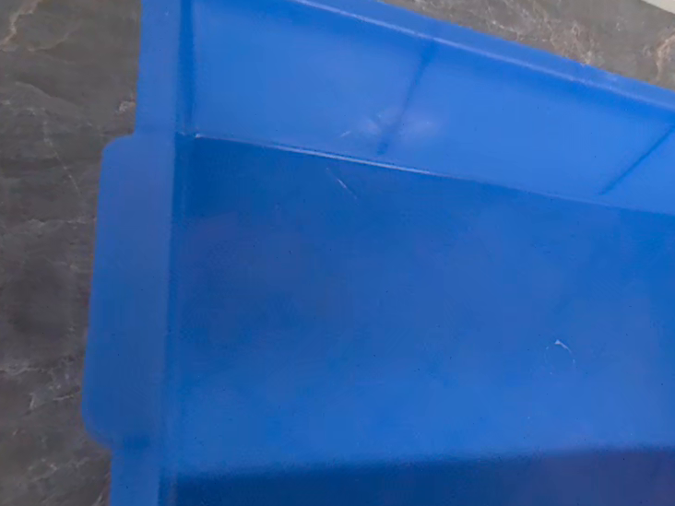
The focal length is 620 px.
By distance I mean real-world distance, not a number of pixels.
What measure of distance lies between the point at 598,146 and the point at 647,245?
93 millimetres

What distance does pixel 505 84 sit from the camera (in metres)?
0.30

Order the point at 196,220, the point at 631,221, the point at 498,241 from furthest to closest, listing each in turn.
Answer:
the point at 631,221 → the point at 498,241 → the point at 196,220

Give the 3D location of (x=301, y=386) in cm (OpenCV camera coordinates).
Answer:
(-1.4, 5.9, 30.0)

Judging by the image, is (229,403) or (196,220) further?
(196,220)

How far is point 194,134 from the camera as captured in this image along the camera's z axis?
33.4cm

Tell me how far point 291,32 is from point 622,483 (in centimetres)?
27.1

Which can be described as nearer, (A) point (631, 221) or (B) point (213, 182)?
(B) point (213, 182)

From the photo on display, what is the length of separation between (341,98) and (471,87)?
0.201 ft

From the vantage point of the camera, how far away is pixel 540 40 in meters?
0.44

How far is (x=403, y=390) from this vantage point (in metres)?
0.31

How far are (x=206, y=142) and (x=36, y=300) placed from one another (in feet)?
0.32

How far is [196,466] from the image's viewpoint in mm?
278

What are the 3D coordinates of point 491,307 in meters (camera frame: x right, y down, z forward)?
(0.086, 0.028, 0.339)

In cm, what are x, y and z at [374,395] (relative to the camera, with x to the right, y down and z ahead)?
(1.9, 6.6, 30.6)

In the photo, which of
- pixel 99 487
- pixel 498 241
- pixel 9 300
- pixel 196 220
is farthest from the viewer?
pixel 498 241

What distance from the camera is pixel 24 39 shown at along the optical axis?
0.34m

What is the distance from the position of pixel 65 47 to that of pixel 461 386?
0.785 ft

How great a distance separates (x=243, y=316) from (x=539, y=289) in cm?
16.4

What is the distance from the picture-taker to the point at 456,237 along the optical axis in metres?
0.35

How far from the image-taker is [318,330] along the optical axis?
0.31m

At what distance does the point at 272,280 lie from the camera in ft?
1.04

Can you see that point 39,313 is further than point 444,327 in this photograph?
No
